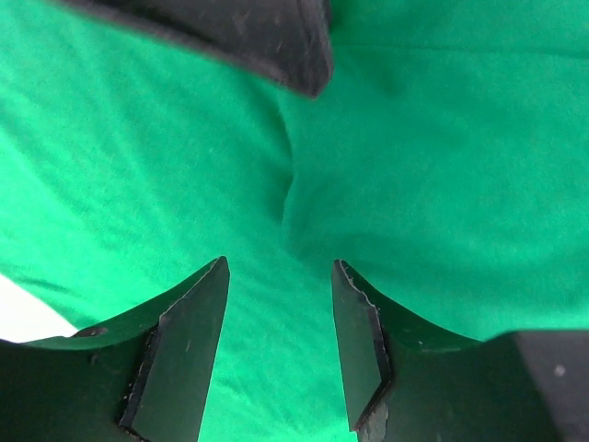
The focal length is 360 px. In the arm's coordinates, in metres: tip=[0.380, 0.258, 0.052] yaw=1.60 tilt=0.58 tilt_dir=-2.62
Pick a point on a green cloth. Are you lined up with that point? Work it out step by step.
Green cloth: at (434, 170)
Going straight down, the gripper lands at: (299, 239)
Offset right in the image ~ 0.056 m
Offset up in the image ~ 0.039 m
Image right, in the arm's axes = (cos(yaw), sin(yaw)) = (cos(1.60), sin(1.60)) = (-0.029, 1.000)
Image up, in the arm's axes = (-sin(yaw), cos(yaw)) = (-1.000, -0.029)
Move = offset right * image right + offset up * image up = 0.056 * (-0.029, 1.000) + 0.039 * (-1.000, -0.029) = (-0.041, 0.055) m
Target = tip + move = (0.380, 0.258) + (-0.041, 0.055) = (0.339, 0.313) m
Distance to move = sqrt((-0.041)**2 + 0.055**2) = 0.069 m
Lined up (within 0.02 m)? 0.069 >= 0.02, so no
